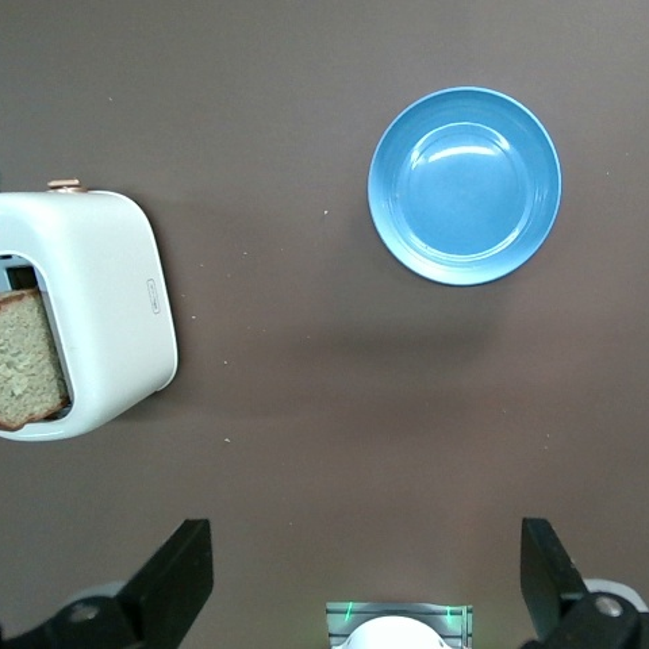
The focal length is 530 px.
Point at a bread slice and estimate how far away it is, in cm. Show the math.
Position in the image: (14, 377)
Edges: (16, 291), (16, 429)
Apparent span = 429 - 291 = 138 px
Physical span ≈ 11.4 cm
Depth = focal length * physical span / apparent span = 530 * 11.4 / 138 = 43.8 cm
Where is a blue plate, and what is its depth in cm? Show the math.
Position in the image: (465, 185)
Edges: (464, 88), (464, 284)
Apparent span = 284 - 88 = 196 px
Physical span ≈ 19.7 cm
Depth = focal length * physical span / apparent span = 530 * 19.7 / 196 = 53.3 cm
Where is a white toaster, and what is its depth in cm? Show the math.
Position in the image: (80, 244)
Edges: (46, 192), (93, 429)
Apparent span = sqrt((93 - 46)^2 + (429 - 192)^2) = 242 px
Physical span ≈ 21.9 cm
Depth = focal length * physical span / apparent span = 530 * 21.9 / 242 = 48.0 cm
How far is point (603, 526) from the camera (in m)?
0.651
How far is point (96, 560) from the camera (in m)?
0.699
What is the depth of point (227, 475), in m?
0.659
